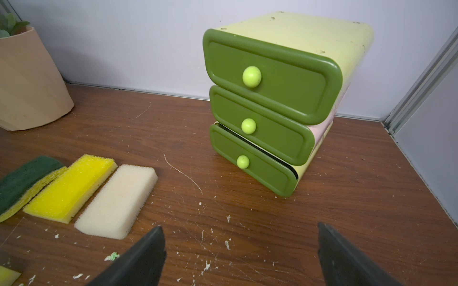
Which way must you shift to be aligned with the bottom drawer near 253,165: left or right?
My answer: right.
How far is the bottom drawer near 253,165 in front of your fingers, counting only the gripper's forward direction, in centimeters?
Something like 19.0 centimeters.
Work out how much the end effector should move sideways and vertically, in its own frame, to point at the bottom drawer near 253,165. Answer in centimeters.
Go 3.3 centimeters right and 8.4 centimeters down.
